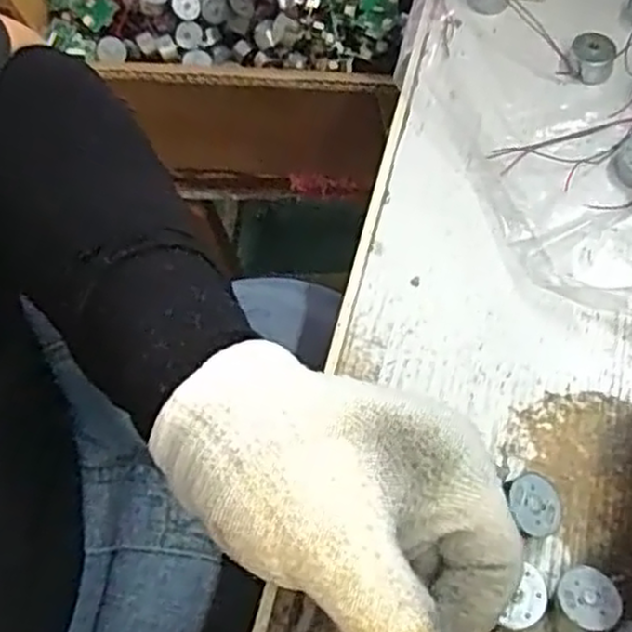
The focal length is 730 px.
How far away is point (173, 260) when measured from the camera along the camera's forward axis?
28.1 cm

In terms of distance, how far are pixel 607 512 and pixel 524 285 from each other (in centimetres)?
10.3

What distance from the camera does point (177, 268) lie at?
278 millimetres

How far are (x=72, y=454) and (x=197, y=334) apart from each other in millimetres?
214

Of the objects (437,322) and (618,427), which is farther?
(437,322)

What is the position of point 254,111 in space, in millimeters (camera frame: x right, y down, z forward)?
(-49, -187, 672)

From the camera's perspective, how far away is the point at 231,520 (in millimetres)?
214

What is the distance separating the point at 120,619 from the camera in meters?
0.379

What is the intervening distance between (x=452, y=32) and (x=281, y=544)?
0.291 metres

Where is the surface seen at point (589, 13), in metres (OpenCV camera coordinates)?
(0.152, -0.167, 0.374)

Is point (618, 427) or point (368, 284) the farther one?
point (368, 284)

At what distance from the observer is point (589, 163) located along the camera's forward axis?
0.341m

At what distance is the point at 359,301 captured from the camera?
33.4cm

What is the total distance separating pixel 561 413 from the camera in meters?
0.299

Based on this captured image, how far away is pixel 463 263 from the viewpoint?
0.332 meters

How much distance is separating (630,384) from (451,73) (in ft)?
0.606

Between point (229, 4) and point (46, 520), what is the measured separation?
1.456 ft

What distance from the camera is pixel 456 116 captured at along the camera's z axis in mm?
365

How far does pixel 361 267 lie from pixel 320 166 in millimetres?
381

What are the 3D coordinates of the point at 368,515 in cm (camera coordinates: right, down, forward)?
(1.7, 5.4, 20.6)
